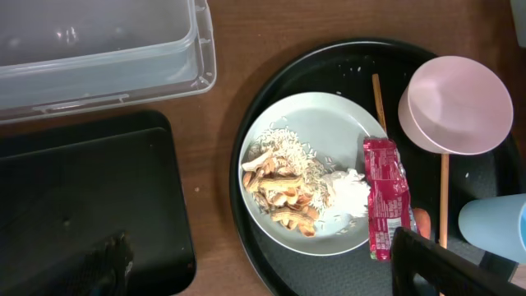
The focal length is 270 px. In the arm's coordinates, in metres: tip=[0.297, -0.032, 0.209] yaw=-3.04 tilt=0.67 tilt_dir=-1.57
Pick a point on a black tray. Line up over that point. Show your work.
Black tray: pixel (334, 69)
Where the gripper would land: (246, 217)
Gap right in the image ≈ 0.112 m
Gap up in the image ≈ 0.189 m
Image right, in the arm's axes = (cos(yaw), sin(yaw)) = (cos(-3.04), sin(-3.04)) = (-0.995, -0.101)
Image up, in the arm's axes = (-sin(yaw), cos(yaw)) = (0.101, -0.995)
Move = gap right × image right + gap up × image up = 0.112 × (-0.995, -0.101) + 0.189 × (0.101, -0.995) = (-0.092, -0.199) m
Target = tip + move = (0.297, -0.032) + (-0.092, -0.199) = (0.205, -0.231) m
Length of the move = √((-0.092)² + (-0.199)²) = 0.219 m
Lined up to begin with (within 0.02 m)? 0.219 ≥ 0.02, so no
